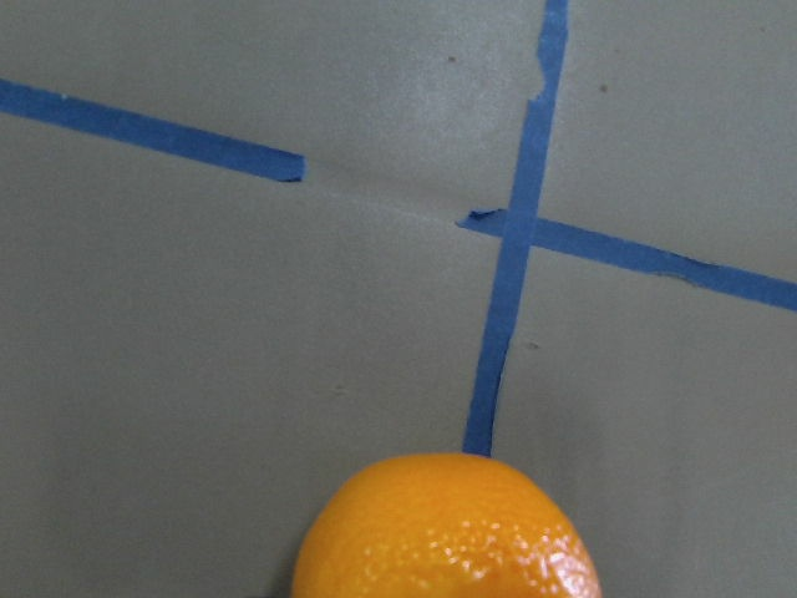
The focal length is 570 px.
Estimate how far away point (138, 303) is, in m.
0.171
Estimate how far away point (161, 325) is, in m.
0.171
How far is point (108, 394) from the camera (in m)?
0.166
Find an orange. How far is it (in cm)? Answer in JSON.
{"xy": [432, 526], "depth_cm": 12.6}
